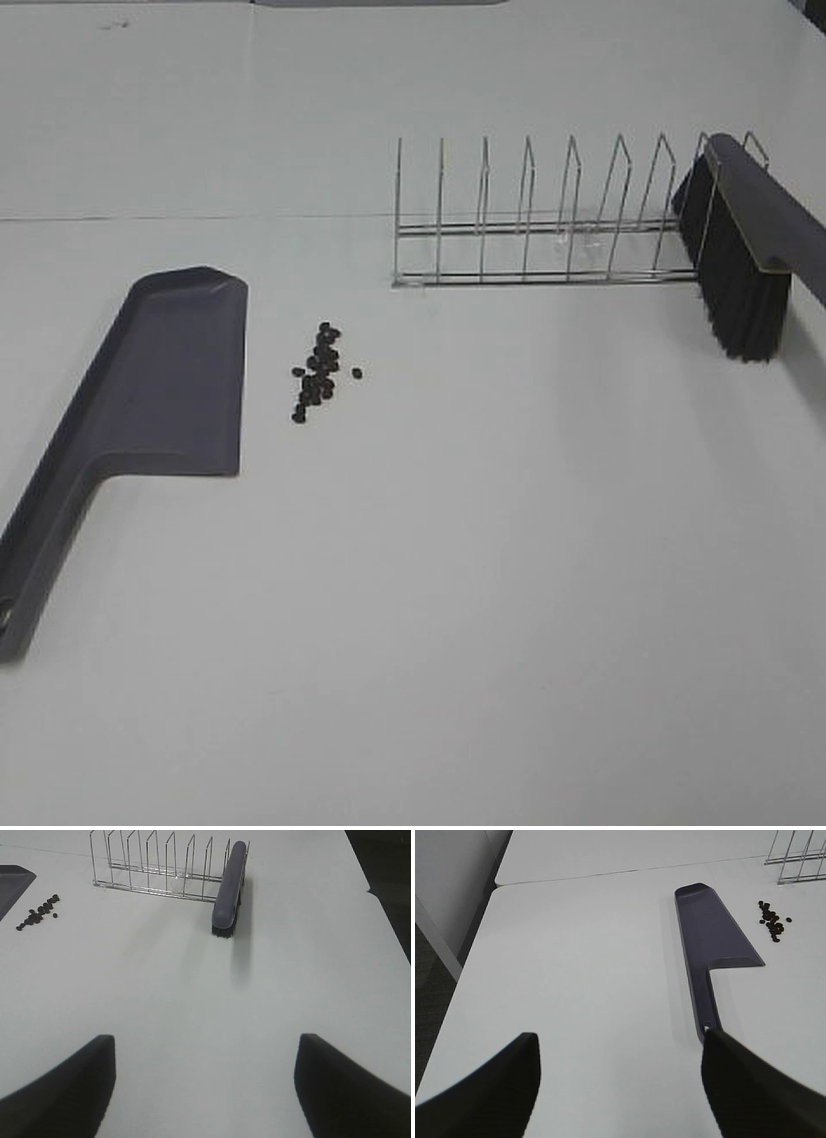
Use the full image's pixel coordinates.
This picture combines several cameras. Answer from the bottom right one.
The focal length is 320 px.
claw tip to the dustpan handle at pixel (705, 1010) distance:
34 centimetres
